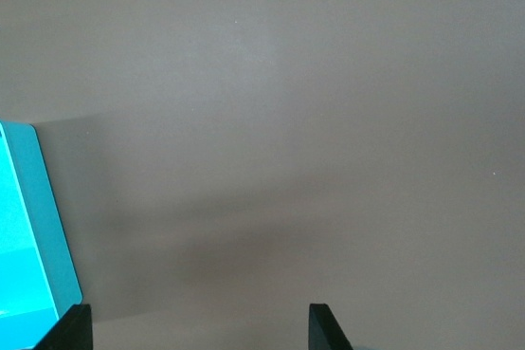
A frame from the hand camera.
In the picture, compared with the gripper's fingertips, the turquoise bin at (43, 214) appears higher.
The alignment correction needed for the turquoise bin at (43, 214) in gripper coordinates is 0.253 m left and 0.033 m down.
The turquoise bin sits 0.529 m from the camera.
